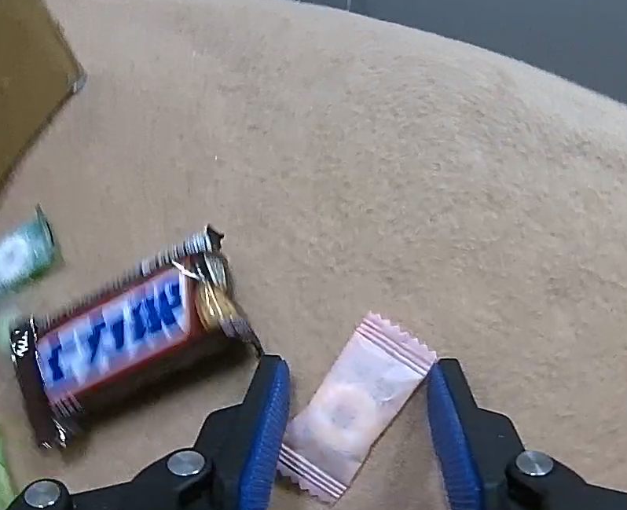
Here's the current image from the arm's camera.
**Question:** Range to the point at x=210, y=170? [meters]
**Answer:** Looking through the camera, the point at x=210, y=170 is about 0.158 meters away.

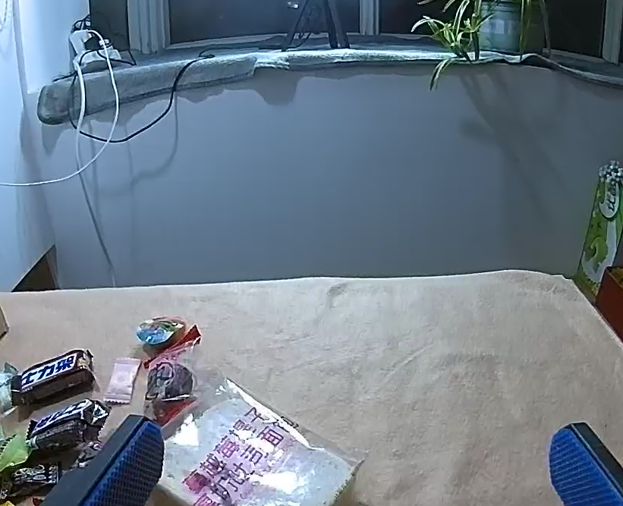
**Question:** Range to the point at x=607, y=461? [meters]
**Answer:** Looking through the camera, the point at x=607, y=461 is about 0.076 meters away.

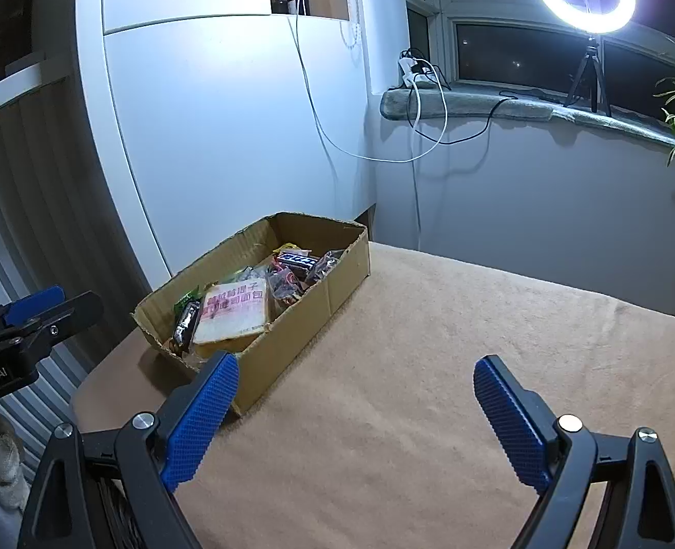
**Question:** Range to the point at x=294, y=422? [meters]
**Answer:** Looking through the camera, the point at x=294, y=422 is about 0.241 meters away.

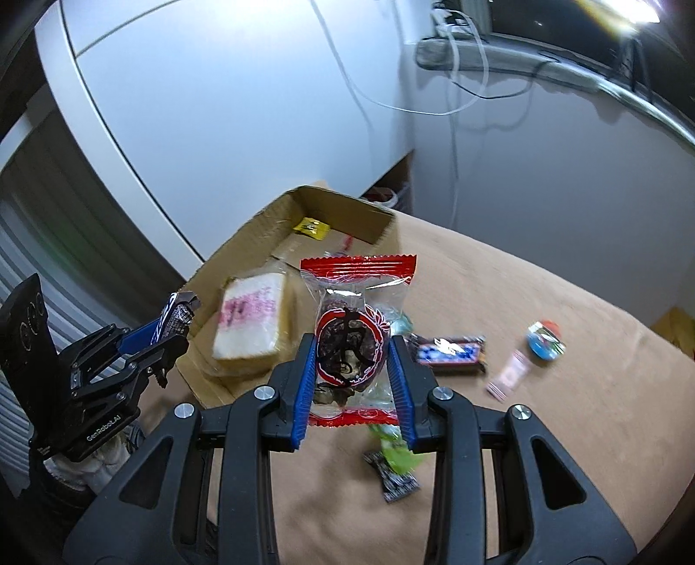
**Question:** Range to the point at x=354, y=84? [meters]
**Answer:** Looking through the camera, the point at x=354, y=84 is about 0.438 meters away.

